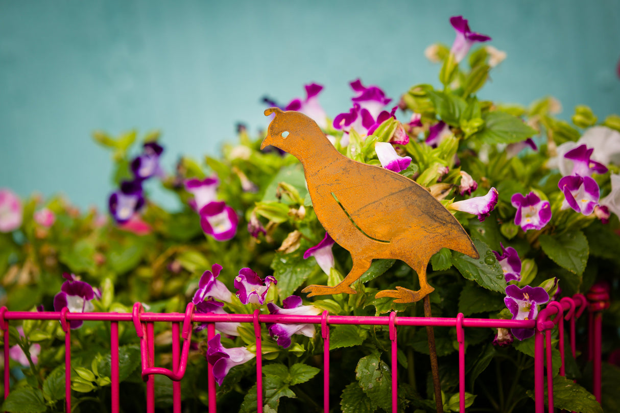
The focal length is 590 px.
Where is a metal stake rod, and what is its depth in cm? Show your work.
Location: (432, 357)
Opposite edges: (426, 296), (440, 412)
Apparent size = sqrt((440 - 426)^2 + (412 - 296)^2) = 117 px
Real size: about 8.2 cm
Depth = focal length * real size / apparent size = 590 * 8.2 / 117 = 41.4 cm
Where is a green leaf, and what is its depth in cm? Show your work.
Location: (571, 397)
Opposite edges: (527, 390), (602, 409)
Apparent size = sqrt((602 - 527)^2 + (409 - 390)^2) = 77 px
Real size: about 5.4 cm
Depth = focal length * real size / apparent size = 590 * 5.4 / 77 = 41.4 cm
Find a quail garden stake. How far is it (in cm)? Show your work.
Location: (370, 214)
Opposite edges: (273, 107), (442, 410)
Apparent size = sqrt((442 - 273)^2 + (410 - 107)^2) = 347 px
Real size: about 23.8 cm
Depth = focal length * real size / apparent size = 590 * 23.8 / 347 = 40.5 cm
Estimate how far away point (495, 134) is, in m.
0.51
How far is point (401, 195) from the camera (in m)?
0.39
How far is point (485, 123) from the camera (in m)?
0.53
